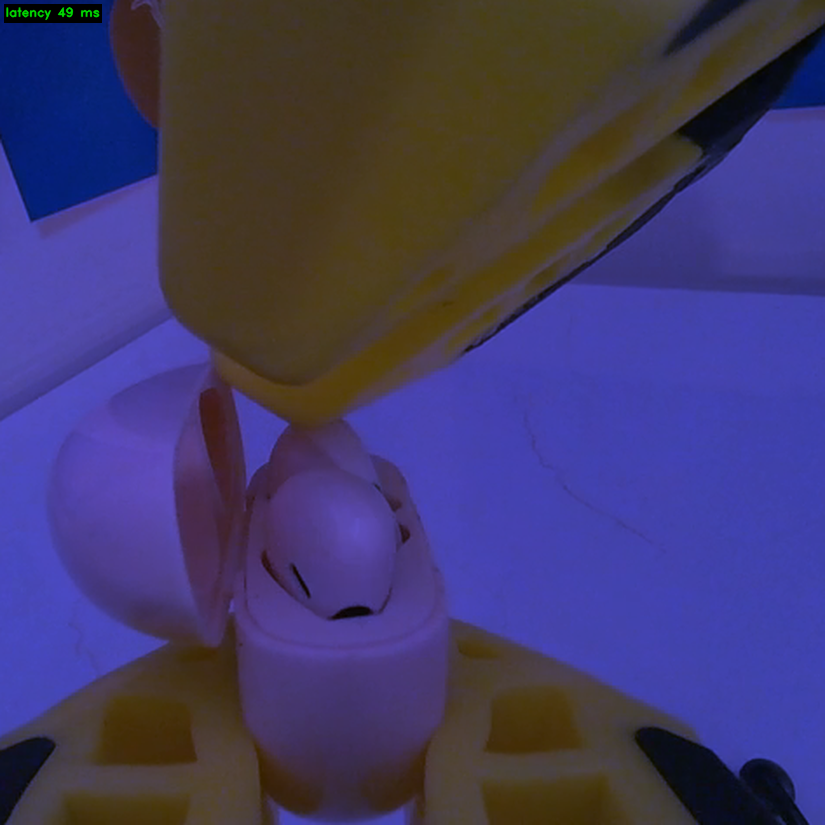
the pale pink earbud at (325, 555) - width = 0.5 inches
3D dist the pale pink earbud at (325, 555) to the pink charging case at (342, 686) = 0.4 inches
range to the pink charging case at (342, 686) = 2.2 inches
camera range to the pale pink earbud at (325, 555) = 2.3 inches
